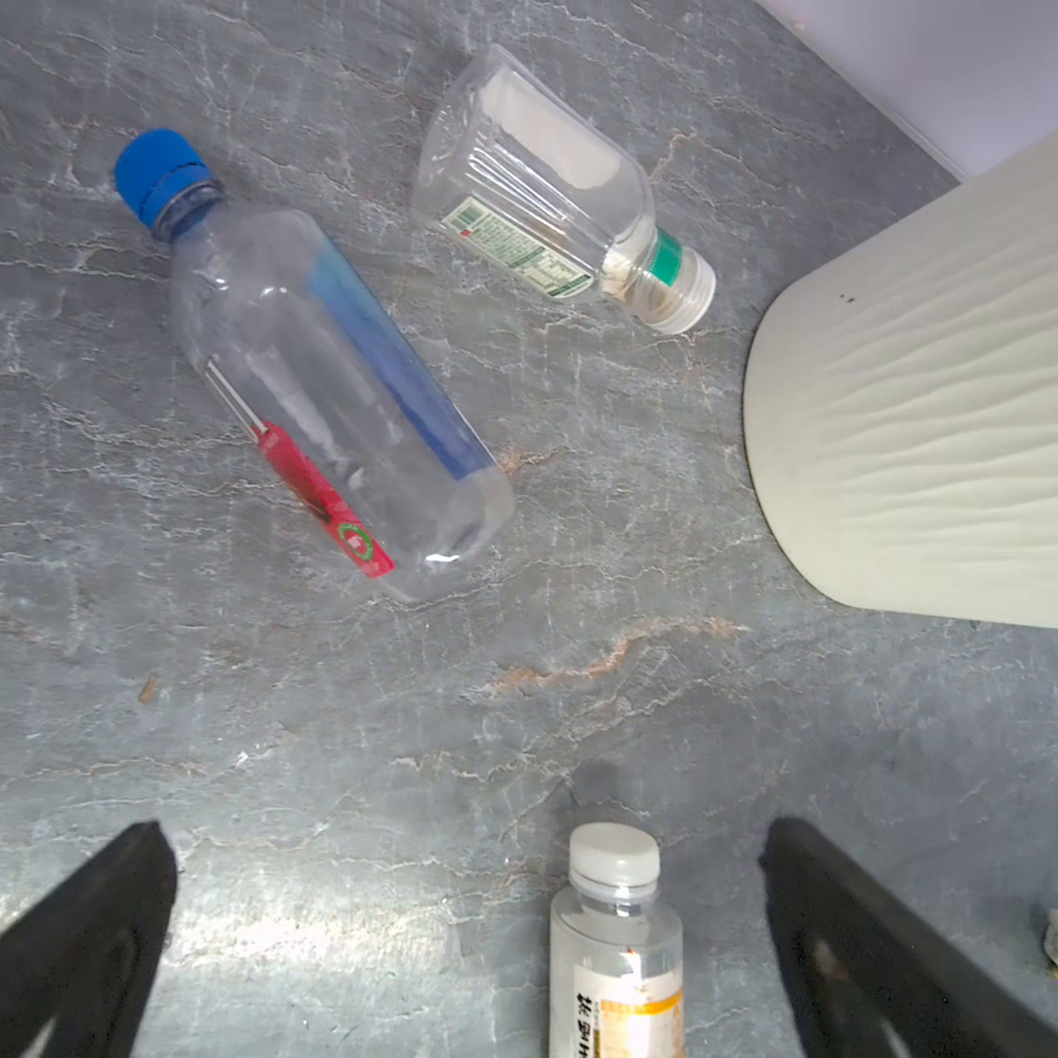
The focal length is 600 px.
Operator: For an observer opposite the camera and looking at it, does the green-collar bottle at column 542, row 210 appear to the right of the blue-cap bottle at column 322, row 404?
Robot: No.
Operator: To find the green-collar bottle at column 542, row 210 in the image after spotting the blue-cap bottle at column 322, row 404, should I look right or left?
Robot: Right.
